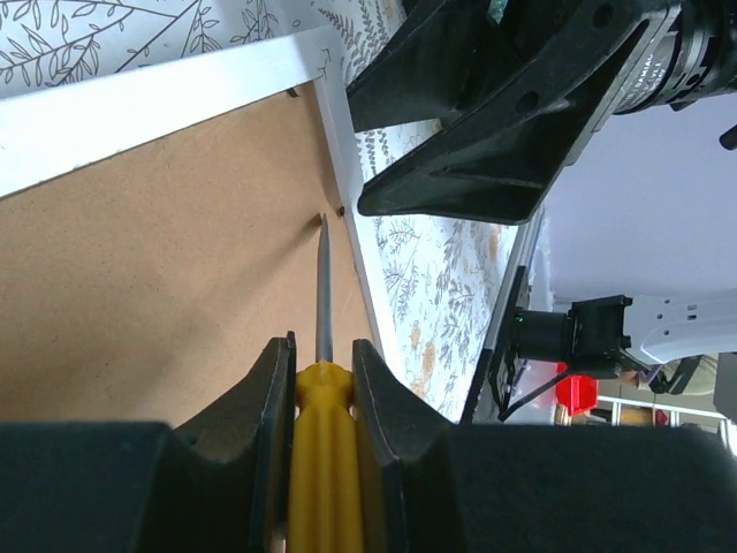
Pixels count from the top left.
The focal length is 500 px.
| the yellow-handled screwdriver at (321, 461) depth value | 9.5 centimetres |
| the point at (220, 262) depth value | 16.1 centimetres |
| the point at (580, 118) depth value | 19.0 centimetres |
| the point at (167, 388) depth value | 14.3 centimetres |
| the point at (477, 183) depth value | 22.7 centimetres |
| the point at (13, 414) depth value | 10.5 centimetres |
